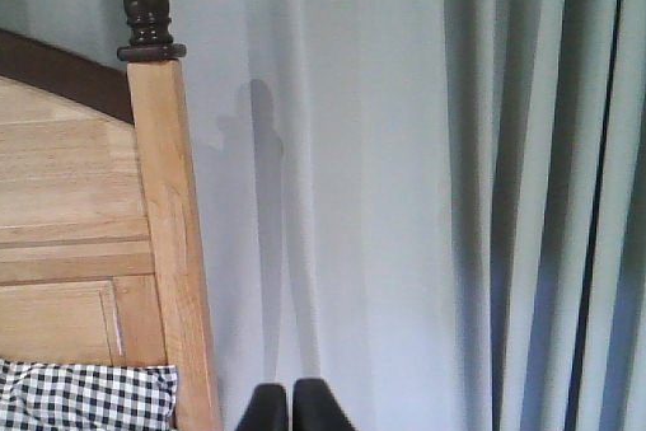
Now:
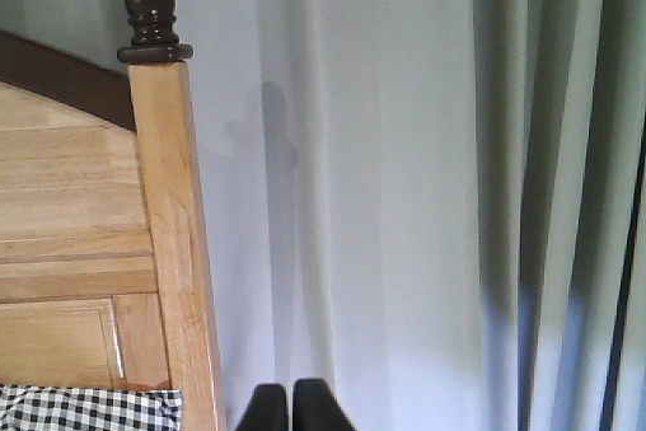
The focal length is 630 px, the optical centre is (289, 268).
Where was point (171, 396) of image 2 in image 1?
[167, 371]
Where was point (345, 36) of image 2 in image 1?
[327, 36]
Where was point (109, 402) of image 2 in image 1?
[110, 377]
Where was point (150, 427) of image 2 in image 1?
[148, 400]
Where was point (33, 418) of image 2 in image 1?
[39, 392]
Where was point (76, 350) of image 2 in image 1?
[78, 329]
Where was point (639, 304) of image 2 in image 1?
[601, 286]
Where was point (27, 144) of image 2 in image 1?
[32, 136]
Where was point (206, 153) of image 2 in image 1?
[199, 145]
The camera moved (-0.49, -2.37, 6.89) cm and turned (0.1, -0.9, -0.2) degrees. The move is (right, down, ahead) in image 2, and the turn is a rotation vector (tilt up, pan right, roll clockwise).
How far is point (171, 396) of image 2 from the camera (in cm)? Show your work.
Match in image 1: (167, 371)
Lens distortion: small
Corrected for the turn = (167, 371) rotated by (-0.1, 0.9, 0.2) degrees = (177, 371)
Shift in y = 371 - 396 = -25 px
Pixels from centre = 371 - 268 = 103 px
Depth = (focal length * move down - pixels from centre * move ahead) / shift = (630 * (-2.37) - 103 * 6.89) / (-25) = (-1493.1 - 709.67) / (-25) = -2202.77 / (-25) = 88.1 cm
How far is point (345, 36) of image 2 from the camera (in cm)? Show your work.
Match in image 1: (327, 36)
Lens distortion: small
Corrected for the turn = (327, 36) rotated by (-0.1, 0.9, 0.2) degrees = (338, 37)
Shift in x = 338 - 345 = -7 px, too small to triangulate
Depth ≈ 84.3 cm
